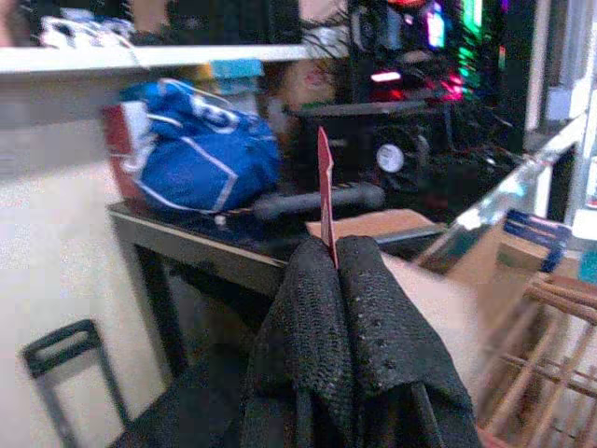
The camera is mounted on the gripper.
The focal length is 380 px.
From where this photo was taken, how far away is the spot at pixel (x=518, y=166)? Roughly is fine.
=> ~766 mm
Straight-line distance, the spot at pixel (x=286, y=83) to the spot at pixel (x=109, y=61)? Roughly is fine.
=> ~523 mm
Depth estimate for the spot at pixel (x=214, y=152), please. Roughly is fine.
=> ~680 mm
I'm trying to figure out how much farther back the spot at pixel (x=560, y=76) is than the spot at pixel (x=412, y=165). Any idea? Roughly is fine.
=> ~401 mm
